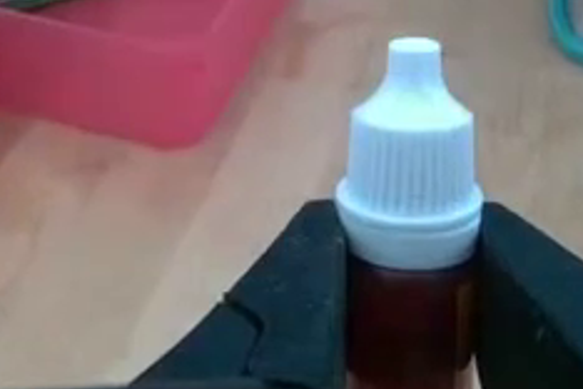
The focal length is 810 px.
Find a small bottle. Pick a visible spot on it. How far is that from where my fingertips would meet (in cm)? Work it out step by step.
Where the fingertips would meet: pixel (410, 231), depth ≈ 11.0 cm
Small bottle: pixel (409, 198), depth ≈ 9.0 cm
Ahead = object depth - fingertip depth = 9.0 - 11.0 = -2.0 cm
Right of the fingertips ≈ -0.2 cm
Down from the fingertips ≈ -0.7 cm
Straight-line distance = sqrt(ahead^2 + right^2 + down^2) = sqrt((-2.0)^2 + (-0.2)^2 + (-0.7)^2) = 2.1 cm
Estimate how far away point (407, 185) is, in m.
0.090
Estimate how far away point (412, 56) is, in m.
0.094
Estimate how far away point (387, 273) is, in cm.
9.1
